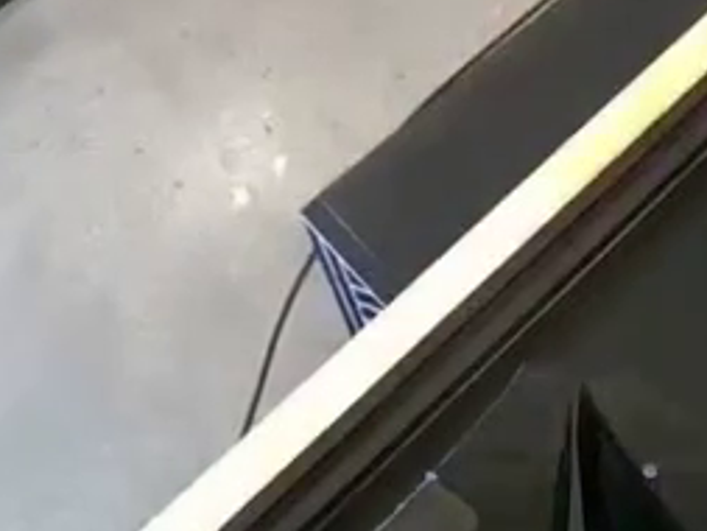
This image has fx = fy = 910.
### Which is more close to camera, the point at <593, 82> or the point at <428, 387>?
The point at <428, 387>.

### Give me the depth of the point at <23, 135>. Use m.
1.40 m.

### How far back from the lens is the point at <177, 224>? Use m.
1.31 m.

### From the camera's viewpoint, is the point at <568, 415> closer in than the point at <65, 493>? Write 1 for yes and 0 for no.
1

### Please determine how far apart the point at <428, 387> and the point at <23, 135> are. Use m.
1.21 m.

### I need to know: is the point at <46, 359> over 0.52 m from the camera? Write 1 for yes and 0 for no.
1

